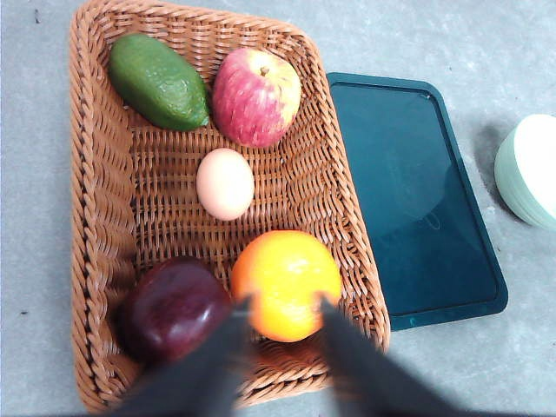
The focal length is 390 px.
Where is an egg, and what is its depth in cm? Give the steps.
Location: (225, 184)
Endpoints: (225, 148), (225, 220)
Apparent size = 220 - 148 = 72 px
Actual size ≈ 5.6 cm
Distance = focal length × actual size / apparent size = 390 × 5.6 / 72 = 30.3 cm
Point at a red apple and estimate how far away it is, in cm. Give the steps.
Location: (256, 95)
Endpoints: (239, 143), (271, 54)
Apparent size = √((271 - 239)² + (143 - 54)²) = 95 px
Actual size ≈ 7.6 cm
Distance = focal length × actual size / apparent size = 390 × 7.6 / 95 = 31.2 cm
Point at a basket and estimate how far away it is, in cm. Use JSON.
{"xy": [95, 216], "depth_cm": 23.9}
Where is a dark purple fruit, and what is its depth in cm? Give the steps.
Location: (172, 308)
Endpoints: (126, 354), (208, 271)
Apparent size = √((208 - 126)² + (354 - 271)²) = 117 px
Actual size ≈ 6.8 cm
Distance = focal length × actual size / apparent size = 390 × 6.8 / 117 = 22.7 cm
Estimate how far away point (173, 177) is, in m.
0.320
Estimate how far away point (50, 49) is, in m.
0.336
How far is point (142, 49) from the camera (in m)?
0.289
